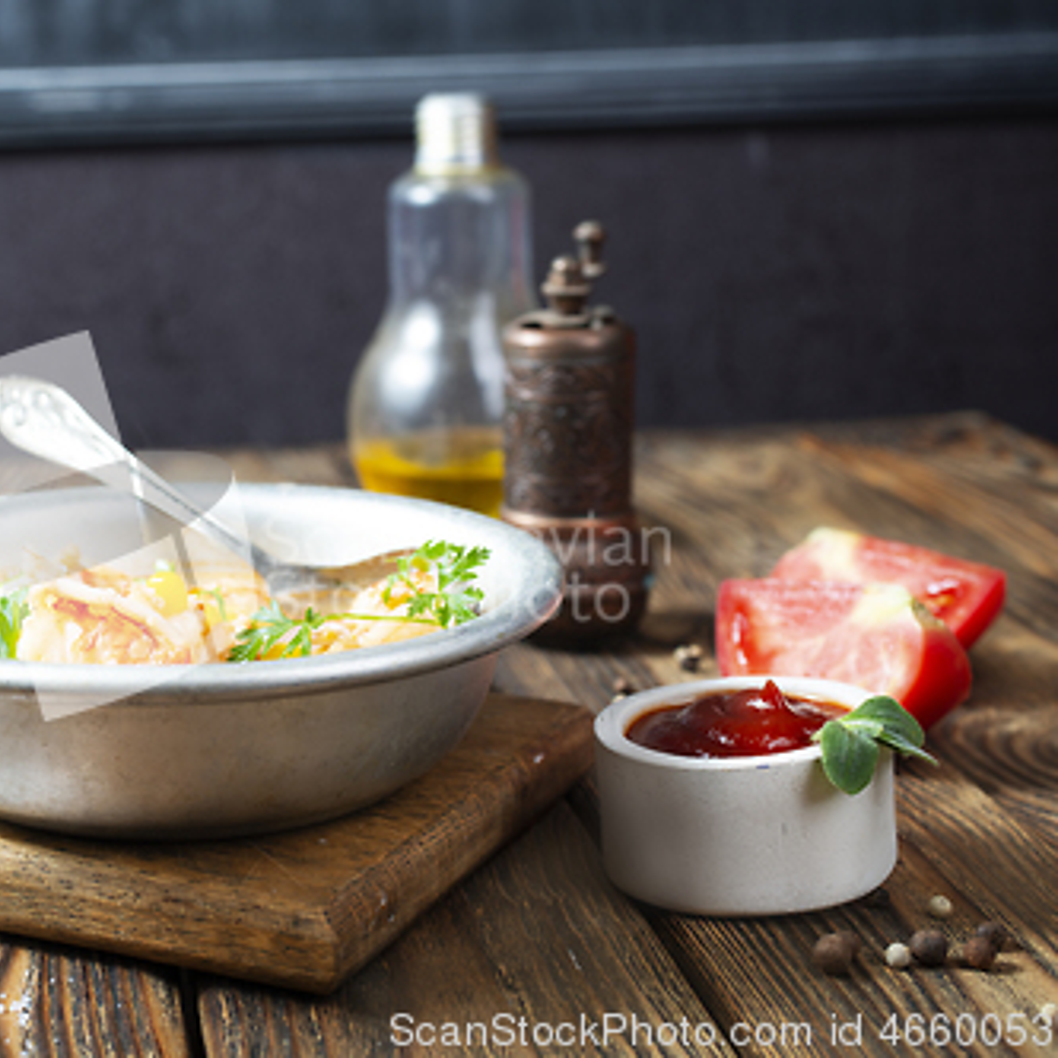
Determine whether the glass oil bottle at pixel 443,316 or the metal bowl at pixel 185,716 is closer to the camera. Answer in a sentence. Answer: That would be the metal bowl.
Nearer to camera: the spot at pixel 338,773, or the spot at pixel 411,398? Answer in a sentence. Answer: It's the spot at pixel 338,773.
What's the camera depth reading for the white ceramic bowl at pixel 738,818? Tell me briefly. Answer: Roughly 20.5 inches.
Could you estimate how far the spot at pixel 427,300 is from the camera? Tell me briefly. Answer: Maybe 35.3 inches.
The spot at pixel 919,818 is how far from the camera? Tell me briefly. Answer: Around 22.9 inches.
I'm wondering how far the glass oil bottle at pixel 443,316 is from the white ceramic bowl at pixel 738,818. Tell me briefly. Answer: Somewhere around 15.7 inches.
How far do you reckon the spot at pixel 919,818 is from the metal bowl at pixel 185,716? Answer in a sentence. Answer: That's roughly 8.2 inches.
